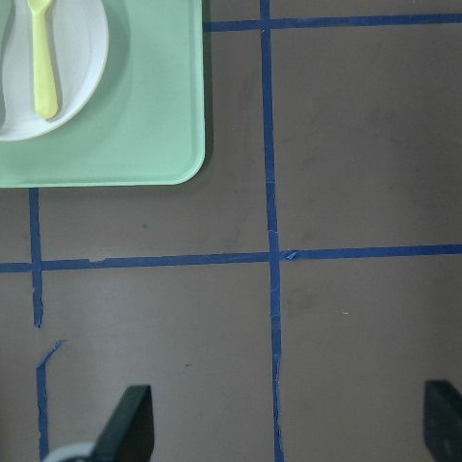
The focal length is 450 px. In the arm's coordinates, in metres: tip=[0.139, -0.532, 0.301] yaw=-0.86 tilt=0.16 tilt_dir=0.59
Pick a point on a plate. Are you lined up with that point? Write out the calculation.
Plate: pixel (82, 53)
Going straight down, the gripper lands at: (261, 302)
Error right in the picture ≈ -0.177 m
Error up in the picture ≈ 0.257 m
Picture right, in the arm's axes = (cos(yaw), sin(yaw)) = (cos(-0.86), sin(-0.86)) = (0.652, -0.758)
Picture up, in the arm's axes = (-sin(yaw), cos(yaw)) = (0.758, 0.652)
Move = error right × picture right + error up × picture up = -0.177 × (0.652, -0.758) + 0.257 × (0.758, 0.652) = (0.079, 0.302) m
Target = tip + move = (0.139, -0.532) + (0.079, 0.302) = (0.218, -0.230) m
Distance to move = √(0.079² + 0.302²) = 0.312 m
Lined up (within 0.02 m)? 0.312 ≥ 0.02, so no
